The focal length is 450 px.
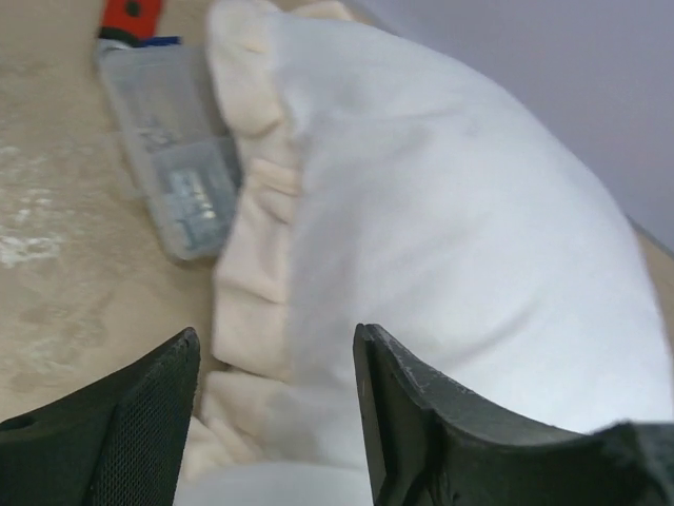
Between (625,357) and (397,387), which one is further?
(625,357)

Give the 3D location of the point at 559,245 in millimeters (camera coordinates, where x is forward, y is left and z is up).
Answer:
(243, -116, 4)

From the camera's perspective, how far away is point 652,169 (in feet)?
1.990

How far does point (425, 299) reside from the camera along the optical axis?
0.716 feet

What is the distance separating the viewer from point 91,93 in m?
0.292

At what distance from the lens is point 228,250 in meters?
0.264

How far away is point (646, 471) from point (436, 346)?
18.1cm

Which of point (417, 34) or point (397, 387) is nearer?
point (397, 387)

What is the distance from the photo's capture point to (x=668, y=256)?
70.8 cm

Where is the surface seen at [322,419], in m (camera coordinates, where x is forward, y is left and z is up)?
(0.225, 0.007, -0.083)

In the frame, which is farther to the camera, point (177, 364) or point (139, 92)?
point (139, 92)

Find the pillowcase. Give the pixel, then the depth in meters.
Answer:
[466, 241], 0.227 meters

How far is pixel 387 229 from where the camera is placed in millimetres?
234

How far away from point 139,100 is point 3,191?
0.096m

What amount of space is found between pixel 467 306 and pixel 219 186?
176 mm

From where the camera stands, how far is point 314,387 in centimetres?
23.4

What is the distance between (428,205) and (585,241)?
94 mm

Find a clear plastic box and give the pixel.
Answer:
[176,157]

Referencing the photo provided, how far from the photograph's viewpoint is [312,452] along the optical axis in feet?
0.733
